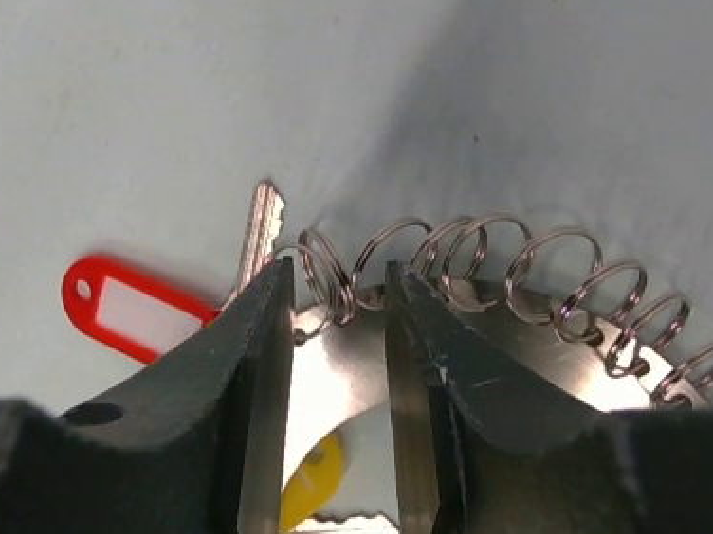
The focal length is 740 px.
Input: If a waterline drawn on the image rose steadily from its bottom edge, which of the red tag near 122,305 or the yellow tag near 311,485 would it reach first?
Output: the yellow tag
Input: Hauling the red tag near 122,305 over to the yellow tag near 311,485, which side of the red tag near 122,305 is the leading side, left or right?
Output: right
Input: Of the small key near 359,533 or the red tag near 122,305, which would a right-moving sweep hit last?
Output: the small key
